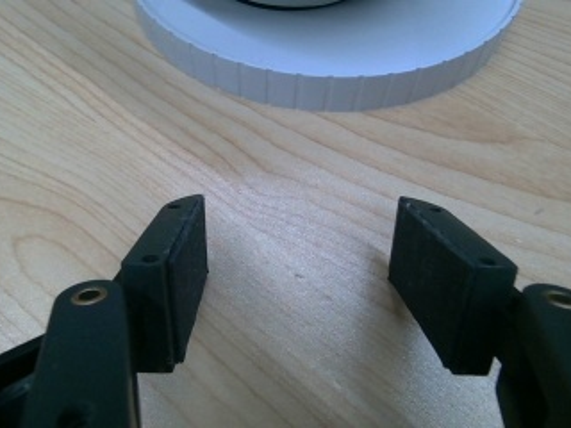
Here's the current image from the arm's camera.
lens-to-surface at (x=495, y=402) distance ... 95 millimeters.
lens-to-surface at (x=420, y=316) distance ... 85 millimeters.
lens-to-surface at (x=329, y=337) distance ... 100 millimeters.
